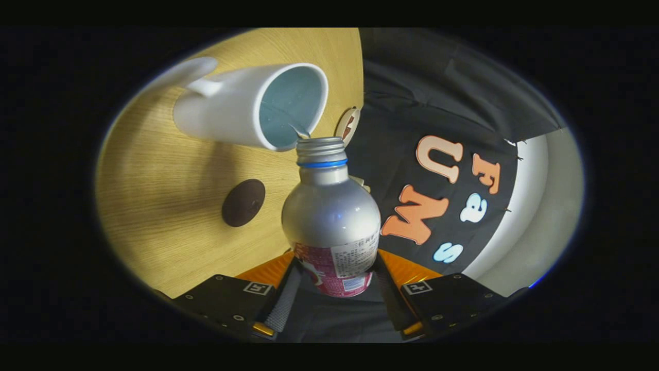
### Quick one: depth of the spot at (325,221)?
3.6 in

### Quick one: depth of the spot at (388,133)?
33.3 in

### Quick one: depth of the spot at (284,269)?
4.1 in

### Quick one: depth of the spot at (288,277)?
3.7 in

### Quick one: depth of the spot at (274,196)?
15.9 in

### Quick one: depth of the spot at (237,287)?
2.5 in

